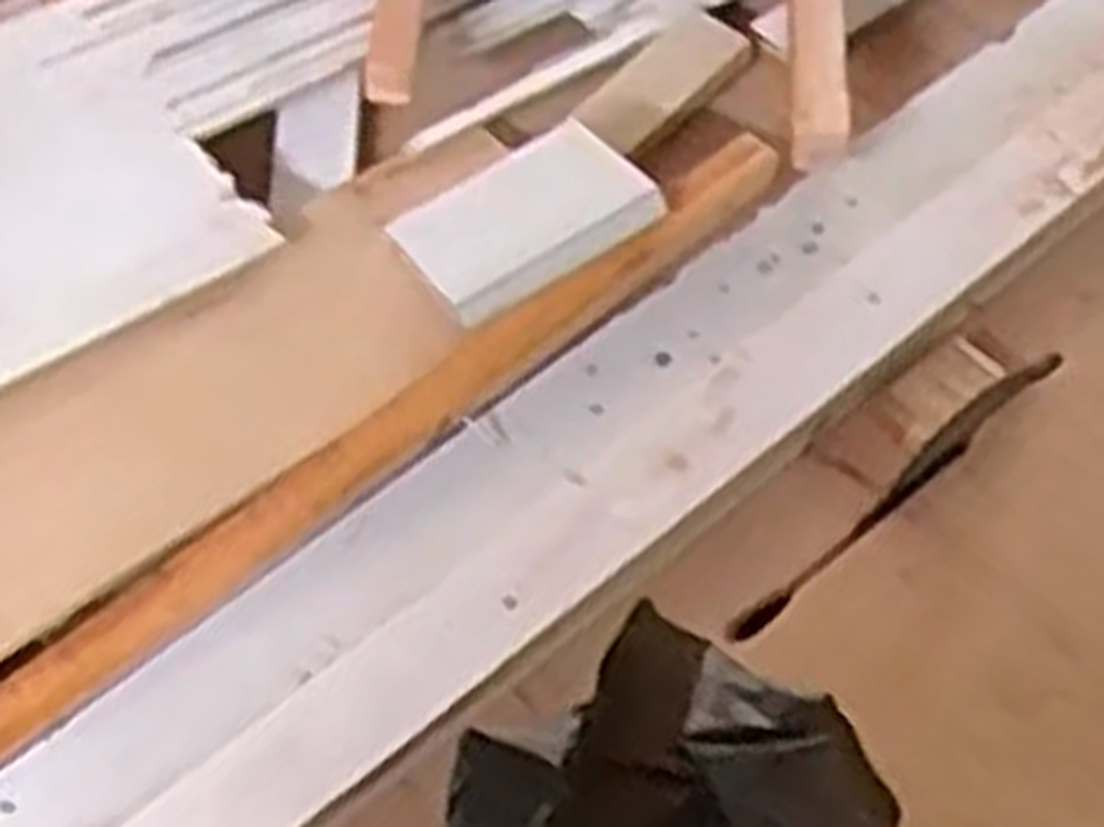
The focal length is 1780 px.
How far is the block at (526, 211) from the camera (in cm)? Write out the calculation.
Endpoints: (425, 279), (632, 163)
Actual size ≈ 12.6 cm
Size in the image = √((632 − 425)² + (279 − 163)²) = 237 px
Distance from the camera = focal length × actual size / size in the image = 1780 × 12.6 / 237 = 94.6 cm
